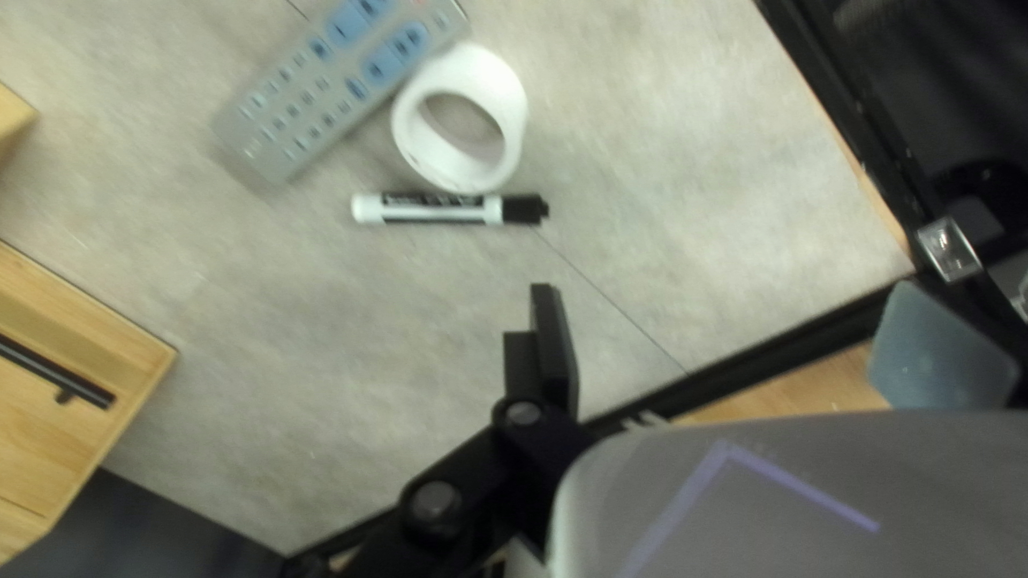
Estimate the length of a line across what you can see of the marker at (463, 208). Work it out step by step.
Physical size ≈ 12.3 cm
Edge pixels: (351, 207), (548, 209)
Apparent size = √((548 − 351)² + (209 − 207)²) = 197 px
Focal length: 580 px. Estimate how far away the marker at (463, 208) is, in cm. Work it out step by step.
Distance = focal length × physical size ÷ apparent size = 580 × 12.3 ÷ 197 = 36.2 cm
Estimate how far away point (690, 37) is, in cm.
28.0
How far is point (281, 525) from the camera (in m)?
0.751
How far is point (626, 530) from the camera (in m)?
0.069
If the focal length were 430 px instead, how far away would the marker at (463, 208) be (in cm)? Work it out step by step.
Distance = focal length × physical size ÷ apparent size = 430 × 12.3 ÷ 197 = 26.8 cm
